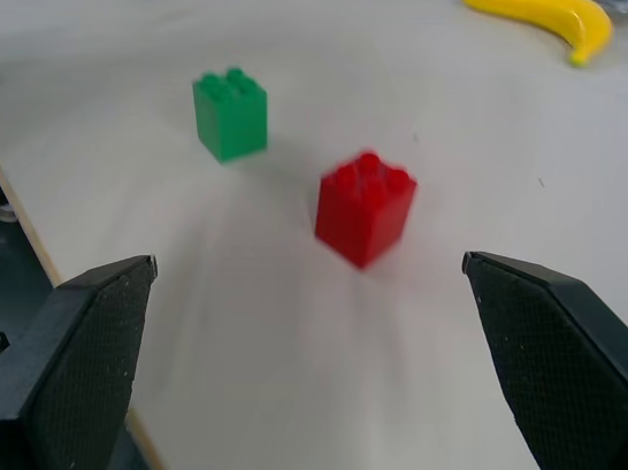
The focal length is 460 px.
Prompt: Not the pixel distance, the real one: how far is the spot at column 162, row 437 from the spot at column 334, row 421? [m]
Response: 0.060 m

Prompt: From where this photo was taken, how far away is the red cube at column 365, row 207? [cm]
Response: 19.1 cm

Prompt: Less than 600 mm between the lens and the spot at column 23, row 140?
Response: yes

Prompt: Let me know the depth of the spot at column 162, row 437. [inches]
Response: 6.1 in

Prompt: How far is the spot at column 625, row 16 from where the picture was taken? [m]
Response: 0.471 m

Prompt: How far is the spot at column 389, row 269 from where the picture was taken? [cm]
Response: 21.6 cm

